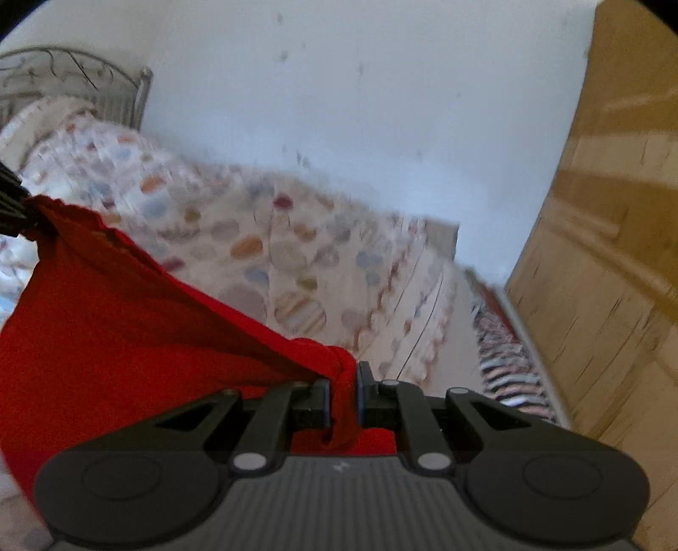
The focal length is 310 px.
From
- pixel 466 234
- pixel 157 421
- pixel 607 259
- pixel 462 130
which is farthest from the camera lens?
pixel 466 234

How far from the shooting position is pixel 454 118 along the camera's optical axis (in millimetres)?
1150

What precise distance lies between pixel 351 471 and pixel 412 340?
1.448 ft

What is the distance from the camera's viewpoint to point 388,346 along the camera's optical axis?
454mm

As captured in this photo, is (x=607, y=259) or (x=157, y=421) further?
(x=607, y=259)

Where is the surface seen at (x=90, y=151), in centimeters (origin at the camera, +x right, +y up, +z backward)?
(-71.1, 40.6, -60.2)

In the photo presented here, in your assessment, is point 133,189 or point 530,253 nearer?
point 133,189

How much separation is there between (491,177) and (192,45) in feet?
5.816

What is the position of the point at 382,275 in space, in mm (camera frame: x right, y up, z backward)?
(73, 35, -581)

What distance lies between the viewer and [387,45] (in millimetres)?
1079

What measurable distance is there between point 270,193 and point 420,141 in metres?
0.887

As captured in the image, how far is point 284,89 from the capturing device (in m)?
1.259

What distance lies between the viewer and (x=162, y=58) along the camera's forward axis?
1278 mm

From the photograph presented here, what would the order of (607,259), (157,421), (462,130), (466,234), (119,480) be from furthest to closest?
(466,234), (462,130), (607,259), (157,421), (119,480)

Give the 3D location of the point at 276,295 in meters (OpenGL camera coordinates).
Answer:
(-0.101, -0.001, -0.476)

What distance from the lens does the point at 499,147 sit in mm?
1144

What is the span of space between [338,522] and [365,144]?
4.725 feet

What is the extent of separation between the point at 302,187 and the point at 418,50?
3.257 ft

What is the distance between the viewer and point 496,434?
0.203ft

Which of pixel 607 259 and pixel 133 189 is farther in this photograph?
pixel 607 259

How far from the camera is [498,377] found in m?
0.530

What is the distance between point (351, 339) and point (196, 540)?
0.427 meters

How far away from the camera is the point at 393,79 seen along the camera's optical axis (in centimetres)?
114.2
